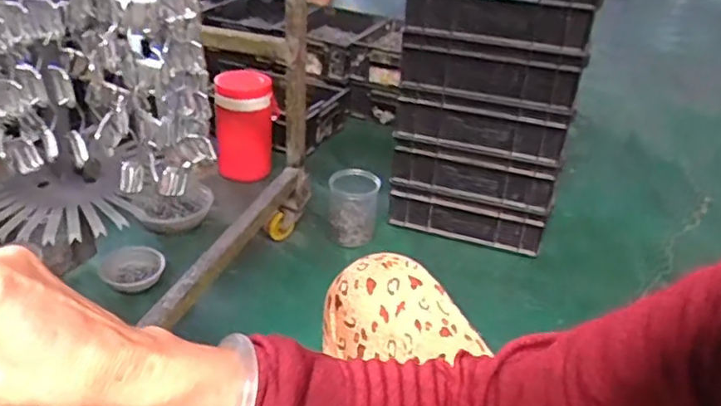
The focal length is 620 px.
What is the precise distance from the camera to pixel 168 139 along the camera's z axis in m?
0.559

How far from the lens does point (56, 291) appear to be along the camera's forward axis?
0.890ft

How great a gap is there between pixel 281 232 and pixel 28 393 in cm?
103.5

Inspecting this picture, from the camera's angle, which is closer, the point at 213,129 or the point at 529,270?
the point at 529,270

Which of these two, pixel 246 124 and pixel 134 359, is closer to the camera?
pixel 134 359

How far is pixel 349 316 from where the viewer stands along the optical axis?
0.546 meters

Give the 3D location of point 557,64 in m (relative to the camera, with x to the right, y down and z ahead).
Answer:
(0.366, -0.257, 1.150)

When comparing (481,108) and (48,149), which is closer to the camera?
(48,149)

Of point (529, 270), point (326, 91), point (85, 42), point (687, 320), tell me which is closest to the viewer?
point (687, 320)

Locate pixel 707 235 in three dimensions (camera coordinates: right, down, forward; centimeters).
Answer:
(82.3, 7.7, 147.3)

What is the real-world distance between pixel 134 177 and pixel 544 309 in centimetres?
89.3

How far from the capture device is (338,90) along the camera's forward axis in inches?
72.39

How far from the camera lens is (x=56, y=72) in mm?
476

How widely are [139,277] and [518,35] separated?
838 mm

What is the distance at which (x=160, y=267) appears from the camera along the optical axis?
112.3cm

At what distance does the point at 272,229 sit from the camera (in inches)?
51.19

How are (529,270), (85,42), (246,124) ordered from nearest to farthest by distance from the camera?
1. (85,42)
2. (529,270)
3. (246,124)

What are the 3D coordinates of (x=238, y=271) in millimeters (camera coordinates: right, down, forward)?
(-244, 137, 1234)

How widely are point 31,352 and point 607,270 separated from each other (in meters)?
1.243

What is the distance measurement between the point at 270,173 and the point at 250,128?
122 millimetres

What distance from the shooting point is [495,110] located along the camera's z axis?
1190 mm

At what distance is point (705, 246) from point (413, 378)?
1.325 m

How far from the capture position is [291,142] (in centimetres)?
122.1
